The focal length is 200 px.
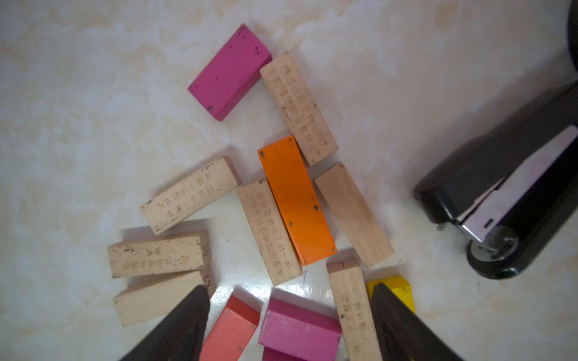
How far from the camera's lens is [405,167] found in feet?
0.526

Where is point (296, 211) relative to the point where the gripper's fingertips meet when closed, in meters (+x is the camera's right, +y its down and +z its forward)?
(0.007, -0.029, 0.057)

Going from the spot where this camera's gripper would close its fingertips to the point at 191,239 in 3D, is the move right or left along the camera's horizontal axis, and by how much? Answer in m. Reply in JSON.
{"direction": "left", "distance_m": 0.074}

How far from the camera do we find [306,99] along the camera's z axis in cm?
14.6

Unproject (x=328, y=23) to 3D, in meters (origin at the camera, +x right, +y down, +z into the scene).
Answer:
(0.032, -0.113, 0.156)

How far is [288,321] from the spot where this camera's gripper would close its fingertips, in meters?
0.079

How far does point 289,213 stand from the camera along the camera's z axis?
5.99 inches

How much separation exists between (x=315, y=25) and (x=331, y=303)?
20.8 cm

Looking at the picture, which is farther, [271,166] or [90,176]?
[90,176]

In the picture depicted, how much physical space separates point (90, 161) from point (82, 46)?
0.087 metres

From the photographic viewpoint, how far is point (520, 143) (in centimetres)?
13.3

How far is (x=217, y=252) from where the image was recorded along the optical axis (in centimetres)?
17.1

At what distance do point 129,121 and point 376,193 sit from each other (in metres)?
0.208

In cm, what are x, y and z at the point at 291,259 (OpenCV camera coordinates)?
(0.4, 5.6, 15.4)

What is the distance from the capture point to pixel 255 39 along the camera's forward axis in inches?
5.68

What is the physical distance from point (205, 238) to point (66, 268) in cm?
13.0

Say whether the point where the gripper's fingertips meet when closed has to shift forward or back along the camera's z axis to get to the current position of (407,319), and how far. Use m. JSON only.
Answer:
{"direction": "back", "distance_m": 0.024}

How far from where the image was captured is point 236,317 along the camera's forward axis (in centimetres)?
15.8

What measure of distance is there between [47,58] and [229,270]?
0.221m

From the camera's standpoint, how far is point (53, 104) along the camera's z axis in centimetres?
16.8

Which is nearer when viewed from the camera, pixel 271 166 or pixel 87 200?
pixel 271 166

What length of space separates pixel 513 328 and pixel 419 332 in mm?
185

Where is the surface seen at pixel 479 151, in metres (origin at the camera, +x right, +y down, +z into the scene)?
(0.127, -0.018, 0.133)

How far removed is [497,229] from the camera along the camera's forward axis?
0.144 meters
